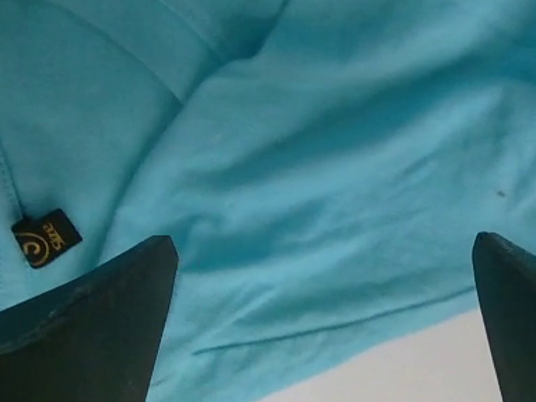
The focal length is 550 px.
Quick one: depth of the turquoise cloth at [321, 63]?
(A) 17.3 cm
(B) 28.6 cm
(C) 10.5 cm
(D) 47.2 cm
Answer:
A
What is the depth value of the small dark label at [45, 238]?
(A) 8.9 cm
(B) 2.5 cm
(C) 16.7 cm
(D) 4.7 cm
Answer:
C
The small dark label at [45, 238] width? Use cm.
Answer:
1.6 cm
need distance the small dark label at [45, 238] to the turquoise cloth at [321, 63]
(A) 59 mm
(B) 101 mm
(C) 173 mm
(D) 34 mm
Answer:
B
